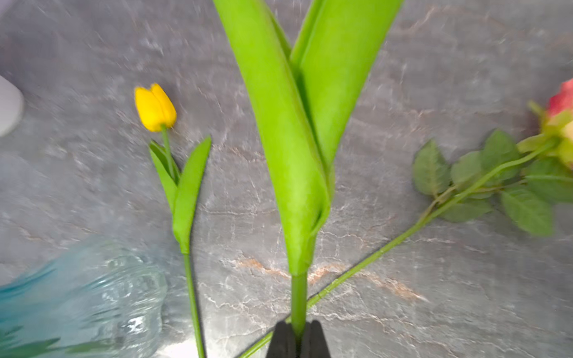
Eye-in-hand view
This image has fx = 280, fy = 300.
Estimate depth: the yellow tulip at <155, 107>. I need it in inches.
11.3 inches.
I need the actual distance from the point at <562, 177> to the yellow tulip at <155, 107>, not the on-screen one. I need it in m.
0.385 metres.
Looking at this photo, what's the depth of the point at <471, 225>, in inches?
10.2 inches.
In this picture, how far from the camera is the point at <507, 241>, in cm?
25.2 centimetres.
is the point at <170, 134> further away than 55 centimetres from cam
No.
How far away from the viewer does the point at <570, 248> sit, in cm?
24.5 centimetres.
